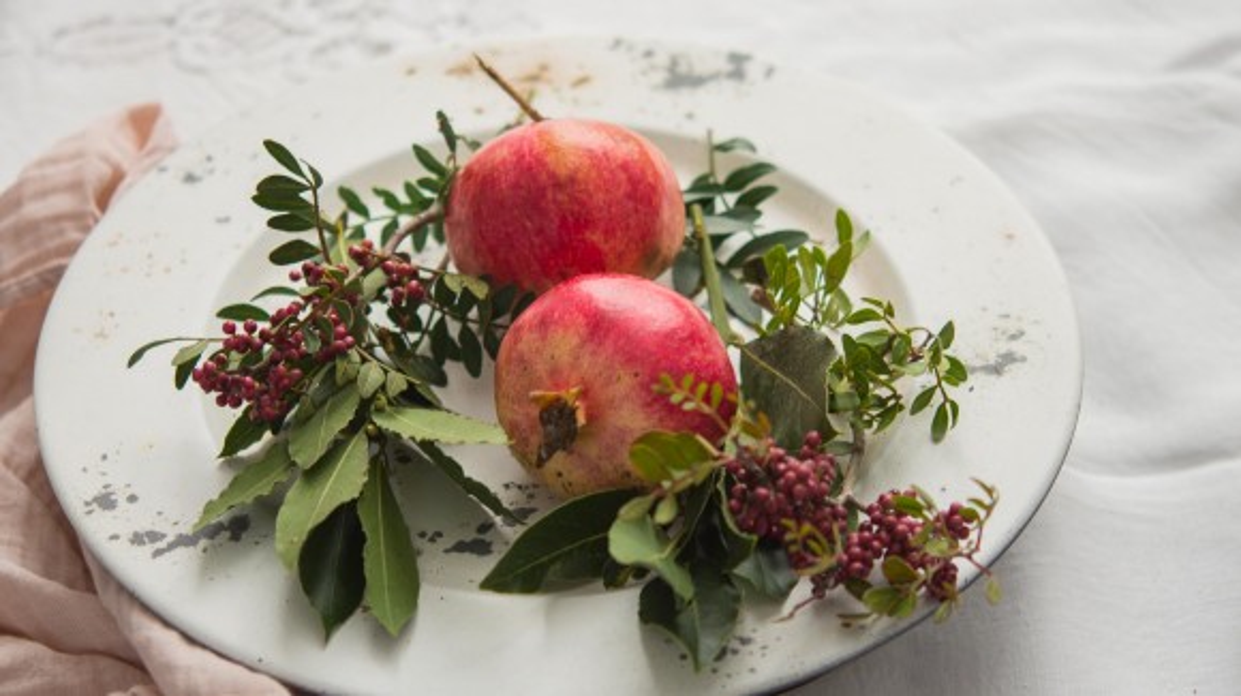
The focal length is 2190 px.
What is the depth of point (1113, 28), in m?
1.081
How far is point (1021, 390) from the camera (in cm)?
78.3
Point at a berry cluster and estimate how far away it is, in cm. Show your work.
Position in the image: (826, 525)
Edges: (724, 465), (955, 566)
Size in the image = √((955 − 724)² + (566 − 465)²) = 252 px
Real size ≈ 7.8 cm
Distance = focal length × real size / size in the image = 2190 × 7.8 / 252 = 67.8 cm
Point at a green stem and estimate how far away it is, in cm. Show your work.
Position in the image: (711, 277)
Edges: (694, 204), (726, 341)
Size in the image = √((726 − 694)² + (341 − 204)²) = 141 px
Real size ≈ 5.2 cm
Distance = focal length × real size / size in the image = 2190 × 5.2 / 141 = 80.8 cm
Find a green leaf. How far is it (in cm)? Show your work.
Position in the image: (388, 553)
Edges: (373, 461), (396, 632)
Size in the image = √((396 − 373)² + (632 − 461)²) = 173 px
Real size ≈ 5.7 cm
Distance = focal length × real size / size in the image = 2190 × 5.7 / 173 = 72.2 cm
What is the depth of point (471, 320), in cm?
80.0
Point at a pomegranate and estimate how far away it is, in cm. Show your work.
Position in the image: (602, 377)
Edges: (512, 444), (698, 309)
Size in the image = √((698 − 512)² + (444 − 309)²) = 230 px
Real size ≈ 7.7 cm
Distance = focal length × real size / size in the image = 2190 × 7.7 / 230 = 73.3 cm
